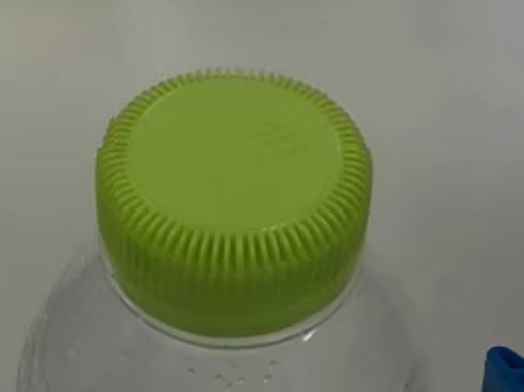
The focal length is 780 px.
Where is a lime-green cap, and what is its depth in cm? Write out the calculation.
Location: (194, 201)
Edges: (97, 203), (369, 203)
Apparent size = 369 - 97 = 272 px
Real size ≈ 2.9 cm
Distance = focal length × real size / apparent size = 780 × 2.9 / 272 = 8.3 cm
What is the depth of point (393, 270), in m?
0.321
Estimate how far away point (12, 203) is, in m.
0.346
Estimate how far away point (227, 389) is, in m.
0.093
